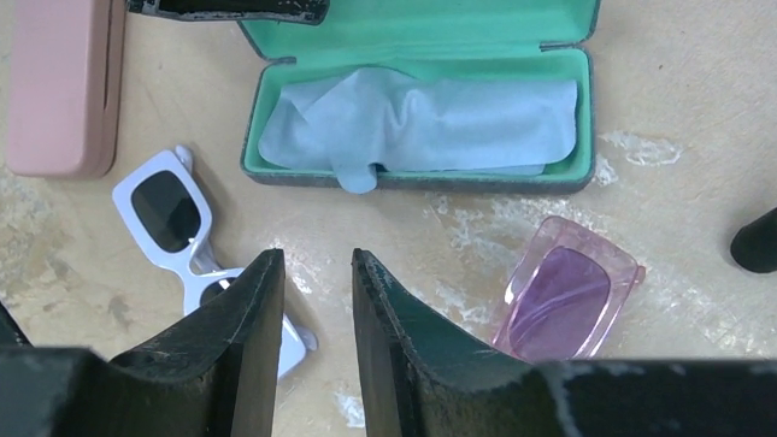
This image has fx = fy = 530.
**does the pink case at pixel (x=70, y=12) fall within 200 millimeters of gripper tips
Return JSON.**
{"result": false}

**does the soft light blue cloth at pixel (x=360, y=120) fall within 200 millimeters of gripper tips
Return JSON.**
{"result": true}

